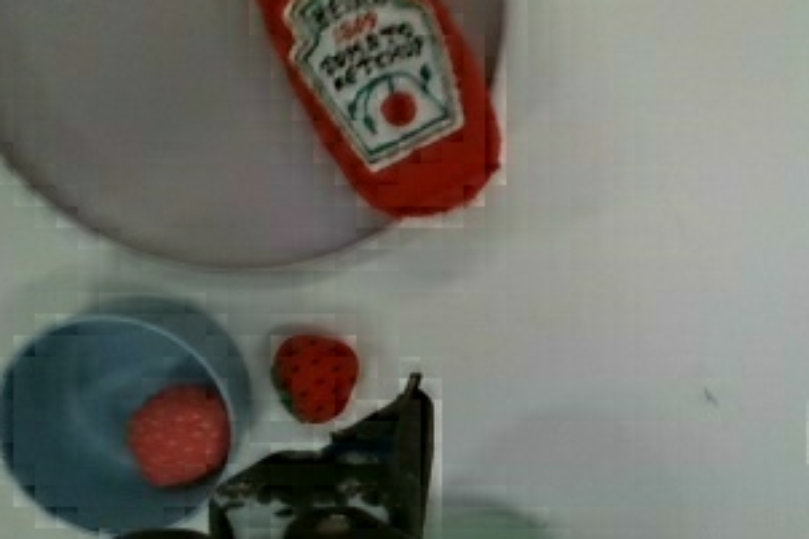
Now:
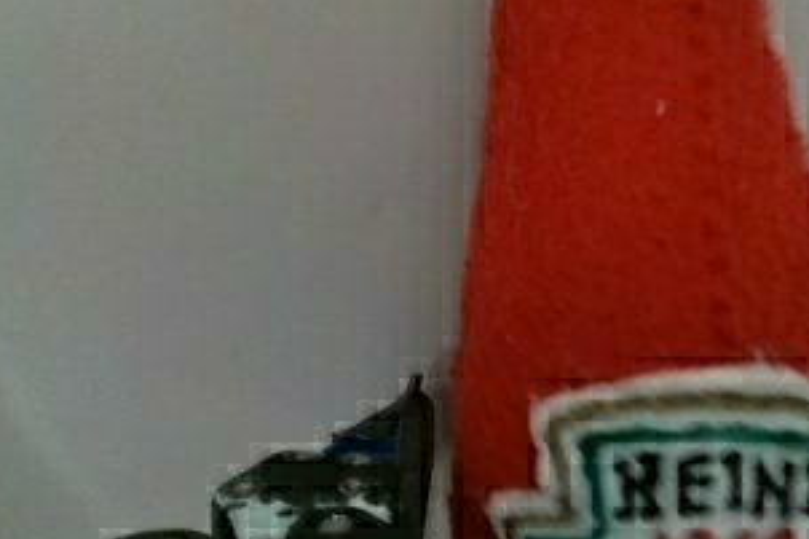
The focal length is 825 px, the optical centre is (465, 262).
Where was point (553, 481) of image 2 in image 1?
out of view
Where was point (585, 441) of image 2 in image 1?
out of view
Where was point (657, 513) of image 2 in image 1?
out of view
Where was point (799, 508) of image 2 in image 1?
out of view
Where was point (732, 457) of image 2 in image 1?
out of view
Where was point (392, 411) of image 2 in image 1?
on the gripper
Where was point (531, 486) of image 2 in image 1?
out of view
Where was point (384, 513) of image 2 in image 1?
on the gripper
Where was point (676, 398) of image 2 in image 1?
out of view
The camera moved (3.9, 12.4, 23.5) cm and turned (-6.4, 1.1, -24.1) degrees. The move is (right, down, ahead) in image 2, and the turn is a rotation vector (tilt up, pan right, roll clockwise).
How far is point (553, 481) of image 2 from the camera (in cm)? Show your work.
Match in image 1: out of view, so can't triangulate
Depth by eye ≈ 12.8 cm
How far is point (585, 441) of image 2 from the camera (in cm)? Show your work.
Match in image 1: out of view, so can't triangulate
Depth by eye ≈ 12.8 cm
